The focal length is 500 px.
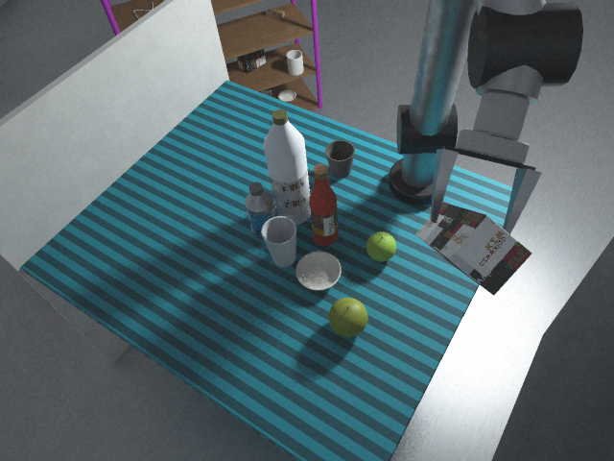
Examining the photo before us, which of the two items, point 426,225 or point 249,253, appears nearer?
point 426,225

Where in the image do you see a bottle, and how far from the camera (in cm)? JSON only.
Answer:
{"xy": [259, 207], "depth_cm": 111.6}

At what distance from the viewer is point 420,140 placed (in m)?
1.08

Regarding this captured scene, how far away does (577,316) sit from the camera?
3.840 feet

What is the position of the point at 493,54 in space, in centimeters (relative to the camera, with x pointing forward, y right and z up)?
(64.9, 24.2, 22.8)

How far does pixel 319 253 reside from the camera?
44.98 inches

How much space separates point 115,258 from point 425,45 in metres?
0.84

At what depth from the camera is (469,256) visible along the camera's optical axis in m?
0.62

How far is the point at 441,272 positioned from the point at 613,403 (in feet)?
1.70

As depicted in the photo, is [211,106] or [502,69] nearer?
[502,69]

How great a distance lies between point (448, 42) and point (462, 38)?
0.077ft

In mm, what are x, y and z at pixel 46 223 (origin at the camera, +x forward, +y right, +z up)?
(1223, -636, 18)

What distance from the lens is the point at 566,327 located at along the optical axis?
1.24 meters

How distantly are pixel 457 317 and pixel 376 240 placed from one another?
0.23 metres

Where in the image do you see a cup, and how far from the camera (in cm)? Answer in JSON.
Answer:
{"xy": [340, 153], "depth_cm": 130.6}

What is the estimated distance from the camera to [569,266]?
5.847 ft

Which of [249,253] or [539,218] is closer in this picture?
[249,253]

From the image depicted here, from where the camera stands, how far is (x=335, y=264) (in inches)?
44.53

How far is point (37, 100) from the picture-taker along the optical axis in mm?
1074
